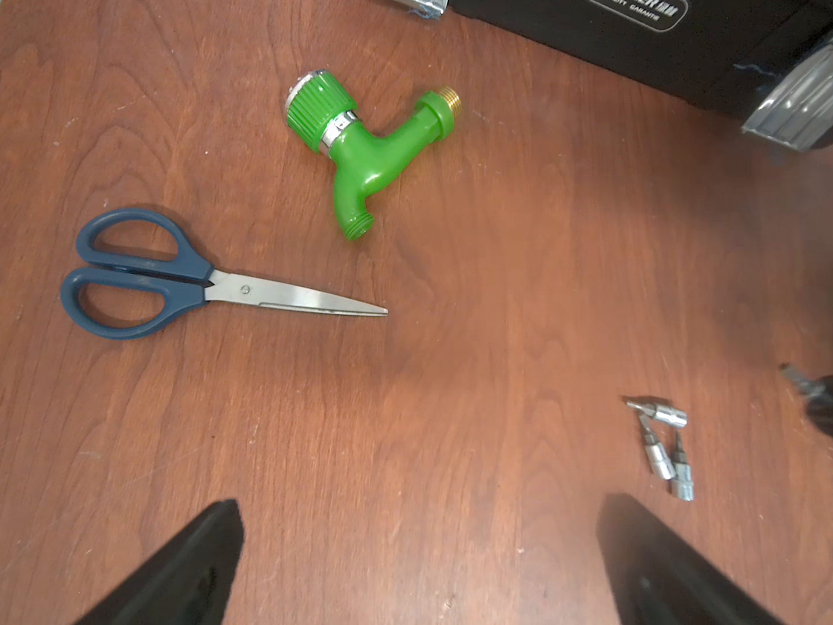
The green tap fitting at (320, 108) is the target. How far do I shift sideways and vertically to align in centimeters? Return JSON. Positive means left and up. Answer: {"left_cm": 6, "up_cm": 8}
